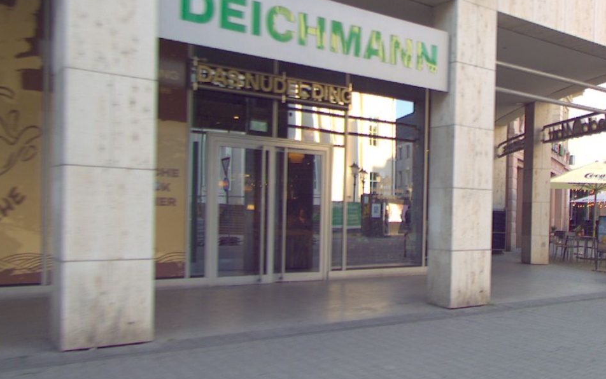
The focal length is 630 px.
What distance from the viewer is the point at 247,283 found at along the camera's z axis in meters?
10.6

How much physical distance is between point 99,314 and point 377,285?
5.25 metres

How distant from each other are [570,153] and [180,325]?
3280 centimetres

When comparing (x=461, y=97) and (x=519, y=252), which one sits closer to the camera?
(x=461, y=97)

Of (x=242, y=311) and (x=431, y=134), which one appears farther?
(x=431, y=134)

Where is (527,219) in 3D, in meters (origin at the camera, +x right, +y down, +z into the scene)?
(6.09, 0.77, 16.46)

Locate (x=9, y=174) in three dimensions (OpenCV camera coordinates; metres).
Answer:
(-3.83, -0.17, 9.00)

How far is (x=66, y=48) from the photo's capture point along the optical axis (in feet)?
20.2

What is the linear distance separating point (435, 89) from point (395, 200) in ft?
12.1

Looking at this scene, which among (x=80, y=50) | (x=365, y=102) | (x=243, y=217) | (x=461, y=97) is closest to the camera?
(x=80, y=50)

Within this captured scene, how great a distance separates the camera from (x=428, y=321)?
7569mm

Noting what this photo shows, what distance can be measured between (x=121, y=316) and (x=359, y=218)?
29672mm

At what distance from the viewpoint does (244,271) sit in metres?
13.2

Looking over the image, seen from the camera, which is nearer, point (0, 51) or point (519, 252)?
point (0, 51)

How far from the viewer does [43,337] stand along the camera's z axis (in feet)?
21.5

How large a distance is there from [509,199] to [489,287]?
39.9ft

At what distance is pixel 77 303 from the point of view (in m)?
6.16

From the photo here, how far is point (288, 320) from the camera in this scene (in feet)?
24.5

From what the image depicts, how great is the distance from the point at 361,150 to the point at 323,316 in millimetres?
46396

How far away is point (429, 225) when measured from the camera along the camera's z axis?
29.4ft

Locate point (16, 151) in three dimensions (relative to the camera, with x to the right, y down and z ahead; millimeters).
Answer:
(-3737, -463, 8987)

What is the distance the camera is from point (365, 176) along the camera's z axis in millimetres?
53793

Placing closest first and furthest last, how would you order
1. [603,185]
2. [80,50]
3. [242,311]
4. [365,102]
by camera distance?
[80,50] < [242,311] < [603,185] < [365,102]
